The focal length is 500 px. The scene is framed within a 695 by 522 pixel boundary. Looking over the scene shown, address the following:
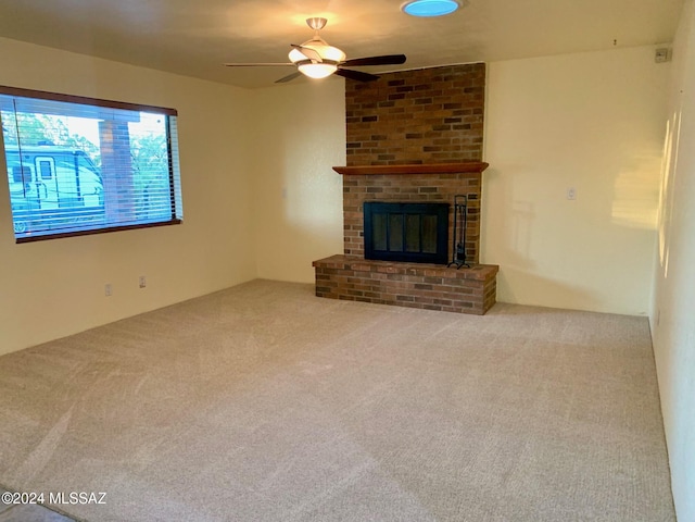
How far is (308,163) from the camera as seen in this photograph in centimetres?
595

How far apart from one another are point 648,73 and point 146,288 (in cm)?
497

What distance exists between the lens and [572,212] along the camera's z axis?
4711mm

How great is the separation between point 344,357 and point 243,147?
3.47 meters

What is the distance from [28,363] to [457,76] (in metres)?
4.43

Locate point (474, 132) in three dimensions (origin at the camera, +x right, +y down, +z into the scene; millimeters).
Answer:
(1252, -1273, 4977)

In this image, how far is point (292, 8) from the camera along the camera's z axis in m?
3.12

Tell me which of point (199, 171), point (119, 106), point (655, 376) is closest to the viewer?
point (655, 376)

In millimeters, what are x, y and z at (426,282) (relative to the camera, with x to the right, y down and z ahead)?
(767, 206, 4902)

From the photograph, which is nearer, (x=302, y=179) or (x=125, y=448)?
(x=125, y=448)

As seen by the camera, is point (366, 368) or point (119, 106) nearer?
point (366, 368)

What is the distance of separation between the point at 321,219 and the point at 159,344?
102 inches

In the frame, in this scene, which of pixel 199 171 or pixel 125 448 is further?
pixel 199 171

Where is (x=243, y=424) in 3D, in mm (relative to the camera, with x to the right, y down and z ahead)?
(-556, 876, 2695)

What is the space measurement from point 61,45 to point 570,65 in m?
4.29

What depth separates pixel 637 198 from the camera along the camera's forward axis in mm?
4449

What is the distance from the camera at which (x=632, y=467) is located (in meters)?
2.25

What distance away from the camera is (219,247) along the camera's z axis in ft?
19.3

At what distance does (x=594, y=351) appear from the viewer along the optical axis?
3680mm

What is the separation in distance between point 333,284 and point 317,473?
10.5 ft

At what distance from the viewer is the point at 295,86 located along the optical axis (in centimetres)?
585

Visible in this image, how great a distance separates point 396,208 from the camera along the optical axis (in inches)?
209

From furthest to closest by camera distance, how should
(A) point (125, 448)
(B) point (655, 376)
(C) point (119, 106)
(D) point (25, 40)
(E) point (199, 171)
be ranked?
(E) point (199, 171) → (C) point (119, 106) → (D) point (25, 40) → (B) point (655, 376) → (A) point (125, 448)
